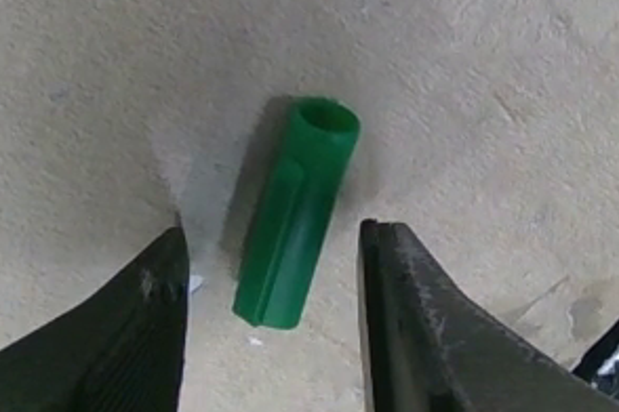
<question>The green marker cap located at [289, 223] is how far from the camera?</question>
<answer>14.6 cm</answer>
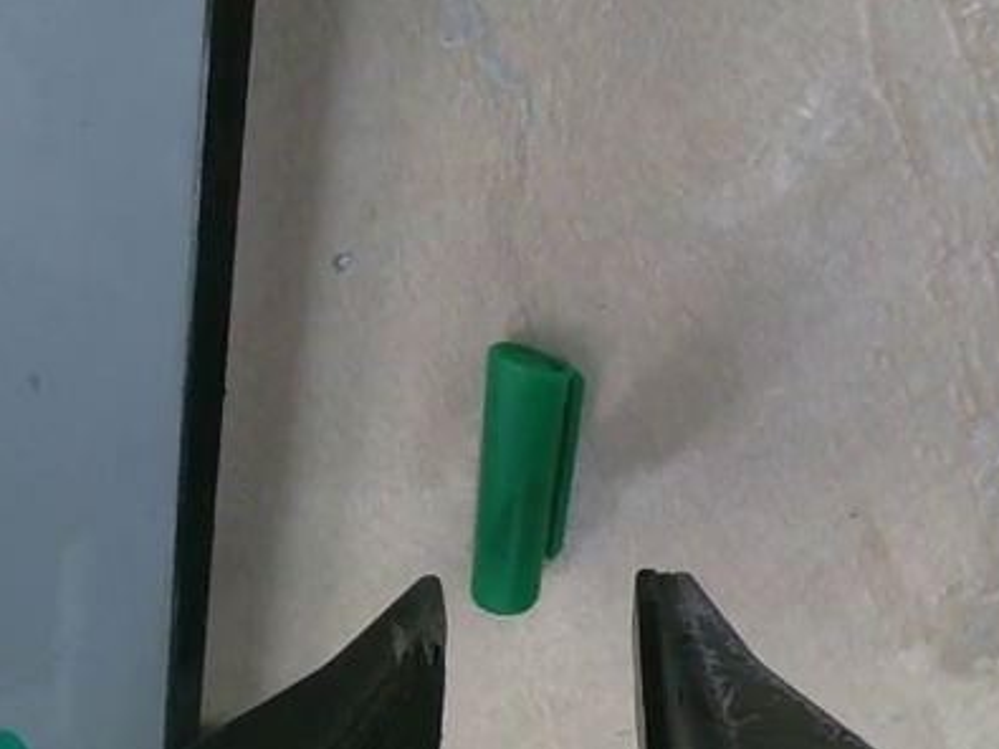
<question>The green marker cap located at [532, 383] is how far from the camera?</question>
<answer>15.1 cm</answer>
